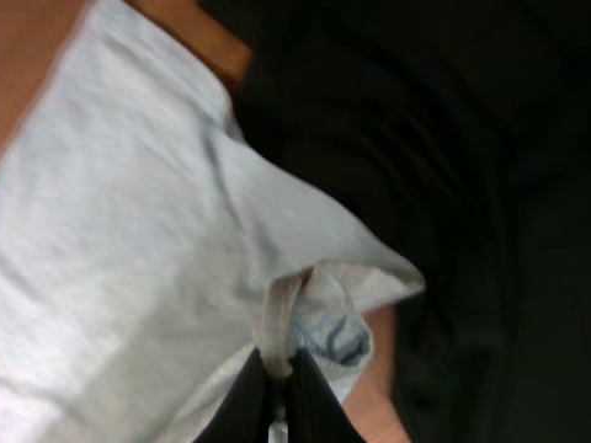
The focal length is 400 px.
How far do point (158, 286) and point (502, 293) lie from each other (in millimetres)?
226

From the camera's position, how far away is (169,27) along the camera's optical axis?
0.908ft

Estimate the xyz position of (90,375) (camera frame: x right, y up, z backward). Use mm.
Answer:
(-160, -121, -304)

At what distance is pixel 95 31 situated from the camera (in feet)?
0.940

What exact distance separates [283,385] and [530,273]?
21.3 cm

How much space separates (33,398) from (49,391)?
1.7 centimetres

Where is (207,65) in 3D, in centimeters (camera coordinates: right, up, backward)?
(-6.1, 10.8, -27.3)

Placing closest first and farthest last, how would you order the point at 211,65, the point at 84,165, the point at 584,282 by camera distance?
the point at 584,282
the point at 211,65
the point at 84,165

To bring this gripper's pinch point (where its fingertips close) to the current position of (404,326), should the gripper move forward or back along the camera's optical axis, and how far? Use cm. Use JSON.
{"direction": "forward", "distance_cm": 14.3}

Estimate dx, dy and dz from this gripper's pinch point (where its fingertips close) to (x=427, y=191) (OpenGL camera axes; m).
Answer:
(0.082, 0.052, -0.145)

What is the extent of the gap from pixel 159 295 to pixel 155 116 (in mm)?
131

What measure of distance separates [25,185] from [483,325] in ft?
1.116

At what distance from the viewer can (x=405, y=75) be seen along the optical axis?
0.791 ft

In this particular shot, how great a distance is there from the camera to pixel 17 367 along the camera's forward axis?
316 mm

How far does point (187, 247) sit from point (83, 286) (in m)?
0.094

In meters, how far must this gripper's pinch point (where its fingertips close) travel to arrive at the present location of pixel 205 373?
0.215

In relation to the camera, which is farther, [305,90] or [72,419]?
[72,419]

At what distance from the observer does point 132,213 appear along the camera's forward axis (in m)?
0.290

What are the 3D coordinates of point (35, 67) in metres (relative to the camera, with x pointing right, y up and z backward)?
(-0.202, 0.120, -0.298)

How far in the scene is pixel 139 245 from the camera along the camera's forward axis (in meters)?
0.290

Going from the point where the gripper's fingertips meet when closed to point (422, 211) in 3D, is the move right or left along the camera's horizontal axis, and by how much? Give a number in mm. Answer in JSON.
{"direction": "right", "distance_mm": 80}

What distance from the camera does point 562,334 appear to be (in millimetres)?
241

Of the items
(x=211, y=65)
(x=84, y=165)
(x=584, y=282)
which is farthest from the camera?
(x=84, y=165)

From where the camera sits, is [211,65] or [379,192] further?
[211,65]

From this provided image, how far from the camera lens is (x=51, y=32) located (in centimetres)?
29.3

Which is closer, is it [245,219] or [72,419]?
[245,219]

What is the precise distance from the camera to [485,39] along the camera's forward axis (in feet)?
0.768
